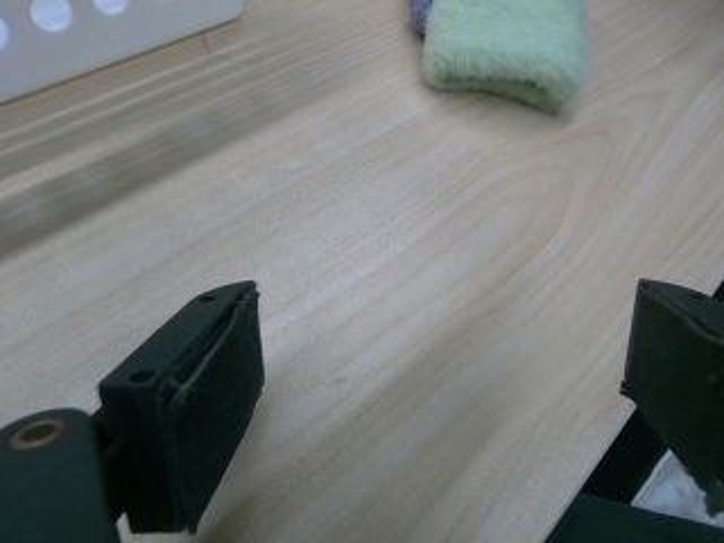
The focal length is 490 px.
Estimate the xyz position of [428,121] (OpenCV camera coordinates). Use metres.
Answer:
(0.023, -0.051, 0.165)

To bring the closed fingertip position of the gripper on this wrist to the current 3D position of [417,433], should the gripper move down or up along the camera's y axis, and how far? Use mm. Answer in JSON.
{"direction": "down", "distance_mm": 30}

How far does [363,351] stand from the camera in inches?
4.80

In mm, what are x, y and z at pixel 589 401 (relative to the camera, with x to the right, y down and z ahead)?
(61, 35, 125)

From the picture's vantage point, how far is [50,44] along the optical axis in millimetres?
133

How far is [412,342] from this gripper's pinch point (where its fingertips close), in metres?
0.018

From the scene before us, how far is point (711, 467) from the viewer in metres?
0.067

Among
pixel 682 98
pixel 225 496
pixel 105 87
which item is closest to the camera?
pixel 225 496

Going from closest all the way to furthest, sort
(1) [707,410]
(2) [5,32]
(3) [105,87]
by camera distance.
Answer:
(1) [707,410] → (2) [5,32] → (3) [105,87]

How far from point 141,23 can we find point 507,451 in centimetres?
15.3

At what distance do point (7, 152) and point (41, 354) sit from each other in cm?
5.6

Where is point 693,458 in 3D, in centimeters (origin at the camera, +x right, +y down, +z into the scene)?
(5.1, 2.9, 7.1)

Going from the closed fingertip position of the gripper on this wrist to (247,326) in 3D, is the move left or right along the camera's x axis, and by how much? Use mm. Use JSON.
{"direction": "left", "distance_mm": 40}

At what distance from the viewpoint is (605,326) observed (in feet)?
0.451

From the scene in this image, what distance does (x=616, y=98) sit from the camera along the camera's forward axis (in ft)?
0.626

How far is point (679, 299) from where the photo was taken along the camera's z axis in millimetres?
78

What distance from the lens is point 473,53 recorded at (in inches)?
6.32

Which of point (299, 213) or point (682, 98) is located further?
point (682, 98)

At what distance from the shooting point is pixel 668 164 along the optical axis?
0.582ft

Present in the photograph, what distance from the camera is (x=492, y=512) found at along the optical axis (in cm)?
10.9

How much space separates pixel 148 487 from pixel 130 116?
11.2cm

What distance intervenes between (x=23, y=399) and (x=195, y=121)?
0.084 meters

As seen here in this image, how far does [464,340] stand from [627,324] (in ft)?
0.174

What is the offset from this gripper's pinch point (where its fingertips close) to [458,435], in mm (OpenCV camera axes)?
(3, 32, 4)

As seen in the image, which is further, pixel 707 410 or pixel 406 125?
pixel 406 125
